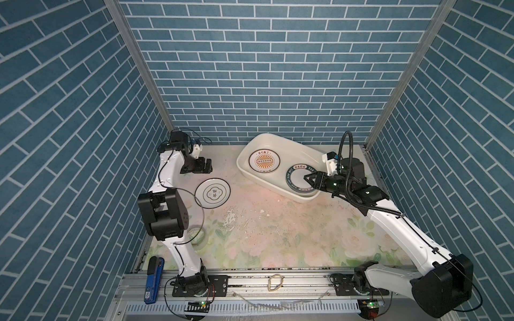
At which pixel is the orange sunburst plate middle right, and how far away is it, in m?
(262, 161), 1.137 m
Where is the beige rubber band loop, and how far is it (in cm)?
(269, 289), 73.8 cm
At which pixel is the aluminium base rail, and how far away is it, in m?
(130, 288), 0.758 m
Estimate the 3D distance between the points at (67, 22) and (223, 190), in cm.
78.9
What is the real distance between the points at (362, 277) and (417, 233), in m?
0.301
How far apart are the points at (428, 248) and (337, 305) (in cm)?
44.7
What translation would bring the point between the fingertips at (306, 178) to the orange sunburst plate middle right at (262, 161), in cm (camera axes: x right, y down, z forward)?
-18.2, -7.1, 35.3
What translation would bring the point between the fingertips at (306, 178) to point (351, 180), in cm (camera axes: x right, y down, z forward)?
9.2, -0.7, -19.8
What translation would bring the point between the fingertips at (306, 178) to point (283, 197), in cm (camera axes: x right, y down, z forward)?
-7.5, 11.6, 21.4
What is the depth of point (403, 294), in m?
0.513
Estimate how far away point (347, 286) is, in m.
0.749
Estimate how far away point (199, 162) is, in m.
0.827
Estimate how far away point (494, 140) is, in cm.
57.5
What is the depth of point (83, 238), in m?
0.602
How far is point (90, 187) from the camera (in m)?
0.627
